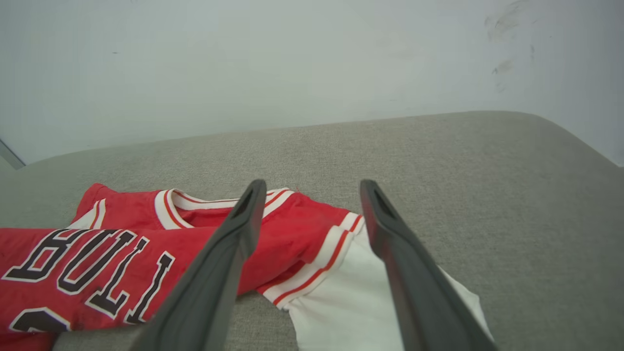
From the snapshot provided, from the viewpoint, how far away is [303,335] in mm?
164

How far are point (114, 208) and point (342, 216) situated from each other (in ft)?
0.834

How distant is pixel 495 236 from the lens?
20.3 centimetres

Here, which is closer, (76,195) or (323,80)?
(76,195)

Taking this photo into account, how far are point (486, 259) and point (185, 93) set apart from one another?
644 millimetres

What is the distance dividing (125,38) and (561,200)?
785 millimetres

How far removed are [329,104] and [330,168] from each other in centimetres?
30.4

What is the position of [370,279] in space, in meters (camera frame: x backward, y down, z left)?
(-0.178, 0.080, -0.045)

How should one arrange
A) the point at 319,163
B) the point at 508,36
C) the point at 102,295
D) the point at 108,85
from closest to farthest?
the point at 102,295 < the point at 319,163 < the point at 508,36 < the point at 108,85

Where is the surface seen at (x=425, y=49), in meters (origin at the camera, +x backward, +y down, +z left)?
(-0.478, -0.251, -0.237)

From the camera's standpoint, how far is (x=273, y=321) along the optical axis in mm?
173

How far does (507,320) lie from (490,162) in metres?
0.187

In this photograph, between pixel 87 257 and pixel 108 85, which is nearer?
pixel 87 257

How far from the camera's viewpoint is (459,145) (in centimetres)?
31.3

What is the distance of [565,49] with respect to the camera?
0.450m

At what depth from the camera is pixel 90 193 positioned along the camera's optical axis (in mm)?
291

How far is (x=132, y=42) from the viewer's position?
20.08 inches

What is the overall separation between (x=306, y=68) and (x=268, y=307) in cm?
47.3

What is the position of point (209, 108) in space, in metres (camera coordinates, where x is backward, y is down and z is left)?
(-0.590, -0.159, 0.251)

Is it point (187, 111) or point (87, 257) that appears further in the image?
point (187, 111)

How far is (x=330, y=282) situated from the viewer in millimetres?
188

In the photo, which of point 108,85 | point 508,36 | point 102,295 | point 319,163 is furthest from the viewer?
point 108,85

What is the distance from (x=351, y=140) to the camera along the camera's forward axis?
35.5 cm
